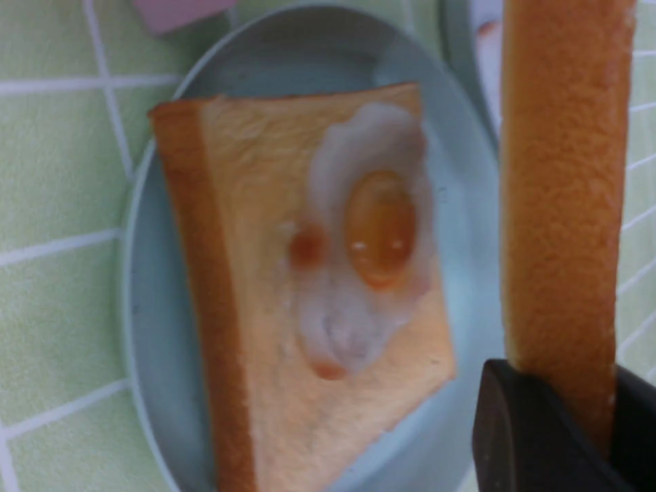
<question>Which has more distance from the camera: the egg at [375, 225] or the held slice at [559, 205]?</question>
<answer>the egg</answer>
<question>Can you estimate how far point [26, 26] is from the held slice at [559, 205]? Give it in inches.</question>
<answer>about 5.1 in</answer>
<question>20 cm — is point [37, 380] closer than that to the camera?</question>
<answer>yes</answer>
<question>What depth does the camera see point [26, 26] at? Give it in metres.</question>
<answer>about 0.148 m</answer>
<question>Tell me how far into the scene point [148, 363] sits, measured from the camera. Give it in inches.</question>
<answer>about 6.0 in</answer>
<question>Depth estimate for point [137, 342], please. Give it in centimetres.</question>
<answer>about 15.0 cm</answer>
